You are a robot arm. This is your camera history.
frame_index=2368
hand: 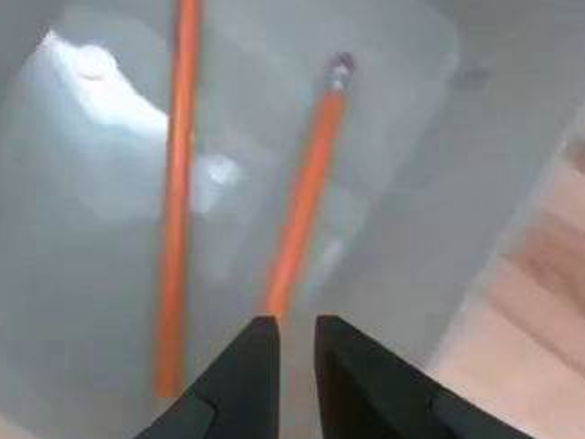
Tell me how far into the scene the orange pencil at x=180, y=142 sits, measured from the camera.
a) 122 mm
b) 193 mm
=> b
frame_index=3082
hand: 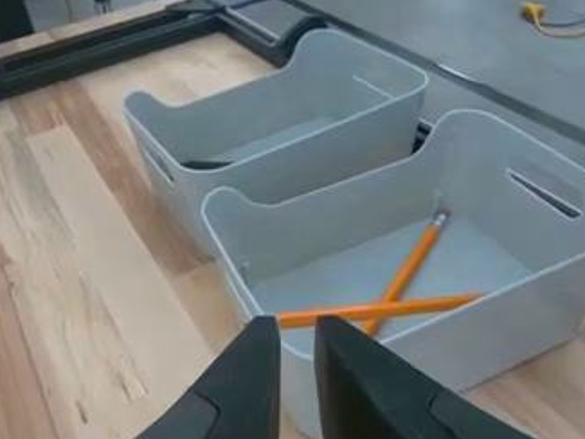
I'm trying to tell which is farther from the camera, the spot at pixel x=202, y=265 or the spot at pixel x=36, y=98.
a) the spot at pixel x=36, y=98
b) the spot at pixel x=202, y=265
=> a
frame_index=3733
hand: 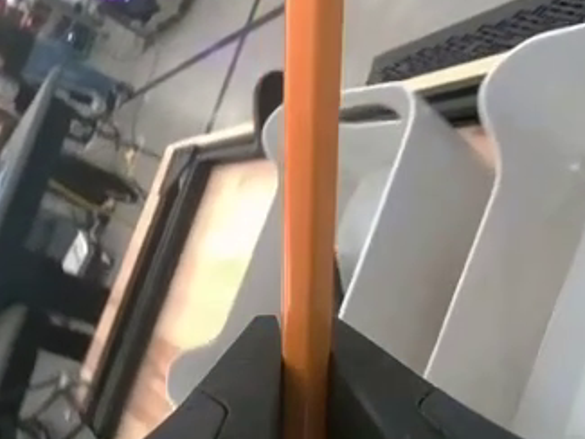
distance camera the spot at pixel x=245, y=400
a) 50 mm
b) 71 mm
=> b
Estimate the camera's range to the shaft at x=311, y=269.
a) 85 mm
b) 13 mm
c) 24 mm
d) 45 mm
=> a
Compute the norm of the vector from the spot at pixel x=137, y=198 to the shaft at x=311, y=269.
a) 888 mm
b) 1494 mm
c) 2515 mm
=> b
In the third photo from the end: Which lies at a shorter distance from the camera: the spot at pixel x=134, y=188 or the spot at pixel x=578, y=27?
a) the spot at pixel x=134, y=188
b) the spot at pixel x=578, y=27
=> b
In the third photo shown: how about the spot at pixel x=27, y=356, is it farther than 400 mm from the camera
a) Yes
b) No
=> a
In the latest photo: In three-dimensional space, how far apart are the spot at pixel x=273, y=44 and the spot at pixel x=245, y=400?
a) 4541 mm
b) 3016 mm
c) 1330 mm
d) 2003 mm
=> b
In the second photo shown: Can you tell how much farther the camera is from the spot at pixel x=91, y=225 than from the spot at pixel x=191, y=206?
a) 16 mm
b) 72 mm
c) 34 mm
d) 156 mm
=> b
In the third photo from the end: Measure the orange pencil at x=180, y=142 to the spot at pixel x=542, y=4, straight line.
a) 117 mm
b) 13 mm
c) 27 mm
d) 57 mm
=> a
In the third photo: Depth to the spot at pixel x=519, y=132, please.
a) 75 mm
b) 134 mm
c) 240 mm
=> c
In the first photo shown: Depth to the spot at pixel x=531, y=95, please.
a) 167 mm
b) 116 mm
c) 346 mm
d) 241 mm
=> a
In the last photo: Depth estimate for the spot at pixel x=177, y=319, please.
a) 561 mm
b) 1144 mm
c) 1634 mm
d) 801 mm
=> a
